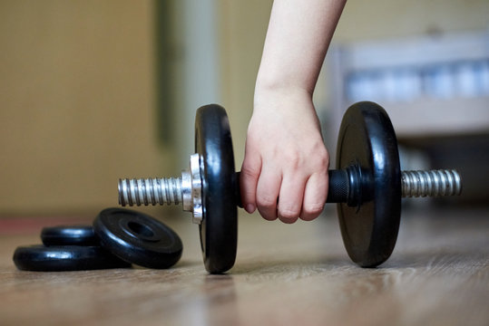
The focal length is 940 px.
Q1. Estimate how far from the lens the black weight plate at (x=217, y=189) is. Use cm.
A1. 90.8

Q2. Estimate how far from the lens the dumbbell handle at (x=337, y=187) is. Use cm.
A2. 98.0

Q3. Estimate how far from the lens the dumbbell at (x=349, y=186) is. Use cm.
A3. 97.6

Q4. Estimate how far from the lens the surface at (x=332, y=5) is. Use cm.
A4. 101.6

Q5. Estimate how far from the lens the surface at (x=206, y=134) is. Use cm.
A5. 92.3

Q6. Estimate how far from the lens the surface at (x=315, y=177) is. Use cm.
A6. 96.6

